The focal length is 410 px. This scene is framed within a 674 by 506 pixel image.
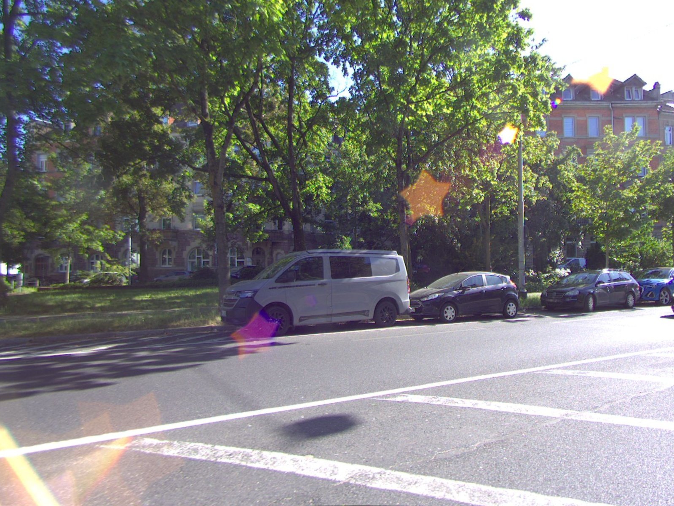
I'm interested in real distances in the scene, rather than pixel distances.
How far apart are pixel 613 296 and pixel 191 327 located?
1490cm

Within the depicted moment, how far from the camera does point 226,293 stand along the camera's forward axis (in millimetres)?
9881

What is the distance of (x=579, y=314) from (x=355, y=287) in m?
7.61

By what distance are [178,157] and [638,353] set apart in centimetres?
1873

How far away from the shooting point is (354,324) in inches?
439

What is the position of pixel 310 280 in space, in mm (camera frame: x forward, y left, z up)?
(10098, 636, -645)

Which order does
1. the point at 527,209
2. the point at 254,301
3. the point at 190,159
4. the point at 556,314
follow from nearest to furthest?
the point at 254,301
the point at 556,314
the point at 190,159
the point at 527,209

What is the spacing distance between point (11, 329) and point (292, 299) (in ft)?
21.1

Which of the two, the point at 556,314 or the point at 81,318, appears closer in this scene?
the point at 81,318

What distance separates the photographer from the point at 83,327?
33.7 feet

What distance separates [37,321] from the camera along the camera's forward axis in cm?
1067

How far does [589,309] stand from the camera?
13918 mm

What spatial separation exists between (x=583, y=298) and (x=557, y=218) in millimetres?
11517

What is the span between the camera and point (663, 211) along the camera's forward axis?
2166 centimetres

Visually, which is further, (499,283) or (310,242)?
(310,242)

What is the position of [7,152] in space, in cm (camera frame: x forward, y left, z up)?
(1336, 1008, 295)

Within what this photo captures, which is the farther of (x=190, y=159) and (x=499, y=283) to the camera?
(x=190, y=159)

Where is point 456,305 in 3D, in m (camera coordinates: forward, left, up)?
(12.04, -3.55, -1.49)

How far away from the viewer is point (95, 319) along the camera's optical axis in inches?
420

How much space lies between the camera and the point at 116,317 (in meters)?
10.7

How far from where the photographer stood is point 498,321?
10931 mm

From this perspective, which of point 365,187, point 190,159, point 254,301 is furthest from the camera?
point 365,187

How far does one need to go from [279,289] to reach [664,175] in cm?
2244
